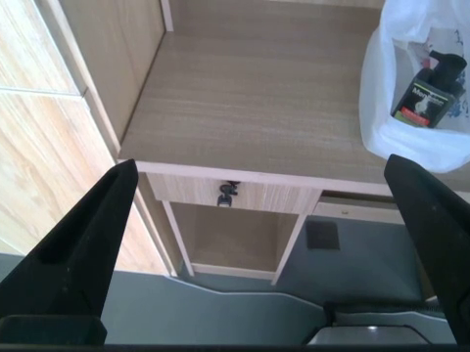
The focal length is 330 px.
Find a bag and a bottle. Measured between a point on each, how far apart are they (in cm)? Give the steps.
Bag: pixel (446, 25), depth ≈ 55.3 cm
Bottle: pixel (436, 91), depth ≈ 41.8 cm
Difference in the image plane ≈ 18.6 cm
Depth difference = 55.3 - 41.8 = 13.5 cm
Total distance = √(difference in the image plane² + depth difference²) = √(18.6² + 13.5²) = 23.0 cm
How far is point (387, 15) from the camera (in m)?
0.462
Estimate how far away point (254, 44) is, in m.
0.617
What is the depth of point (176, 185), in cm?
53.1
